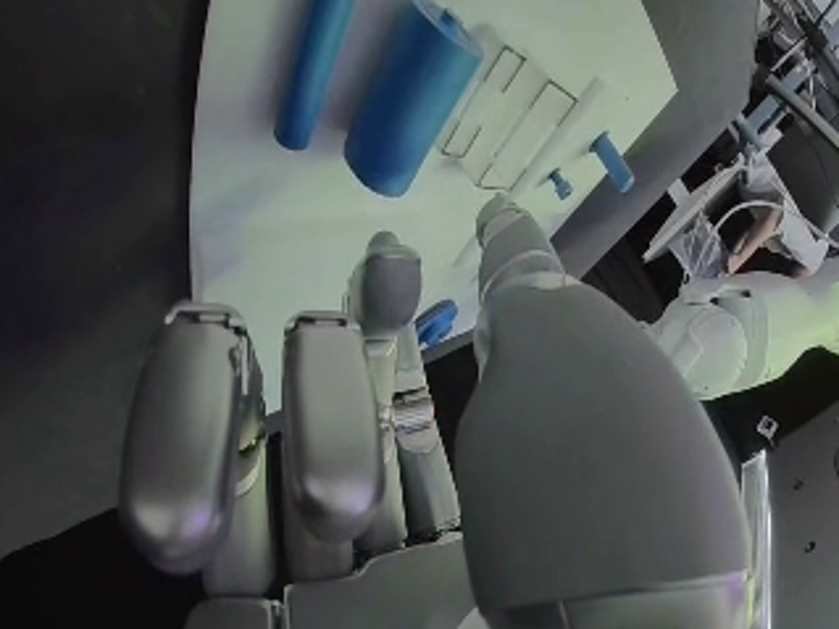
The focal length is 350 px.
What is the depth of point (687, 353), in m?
0.352
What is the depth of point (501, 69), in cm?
14.9
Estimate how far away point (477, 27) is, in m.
0.133
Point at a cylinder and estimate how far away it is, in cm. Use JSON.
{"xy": [432, 59], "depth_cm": 10.6}
